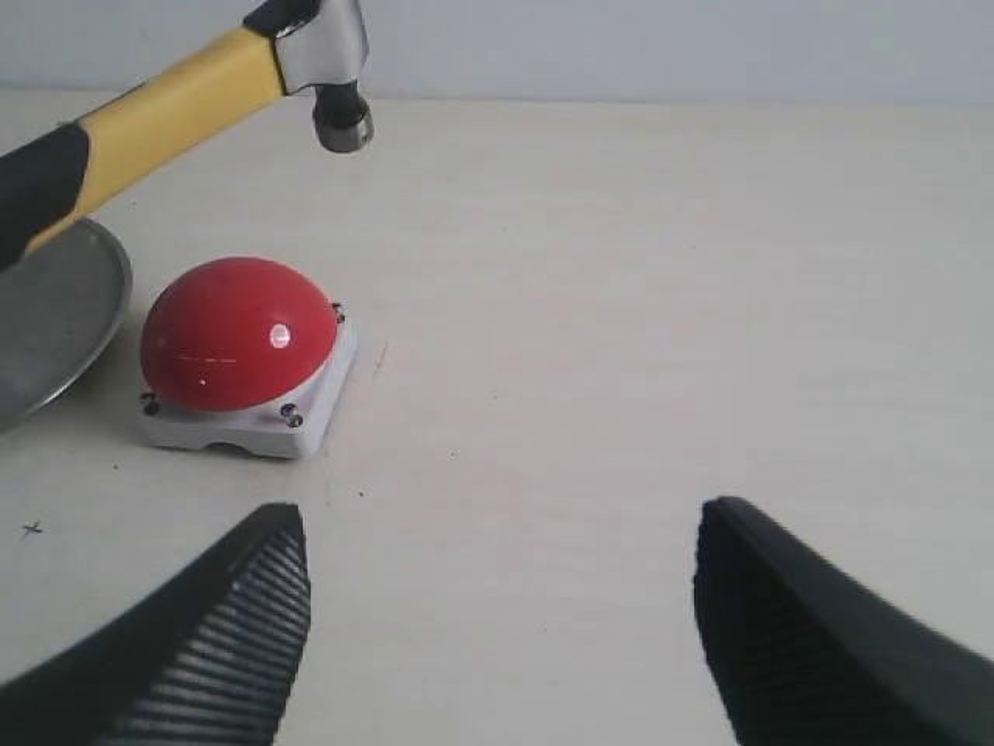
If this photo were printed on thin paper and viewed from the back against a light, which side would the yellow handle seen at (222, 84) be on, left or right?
Right
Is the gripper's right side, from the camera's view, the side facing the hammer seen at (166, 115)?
No
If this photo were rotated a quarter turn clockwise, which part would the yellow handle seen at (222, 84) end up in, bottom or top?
Top
